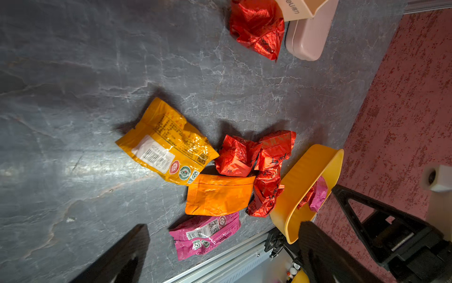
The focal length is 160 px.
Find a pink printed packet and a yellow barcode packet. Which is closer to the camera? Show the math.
Pink printed packet: at (201, 233), depth ≈ 22.7 cm
Yellow barcode packet: at (163, 143), depth ≈ 14.7 cm
Compare the depths: 14.7 < 22.7
Closer: yellow barcode packet
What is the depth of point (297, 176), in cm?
36.1
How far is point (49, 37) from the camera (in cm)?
10.7
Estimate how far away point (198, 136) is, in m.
0.18
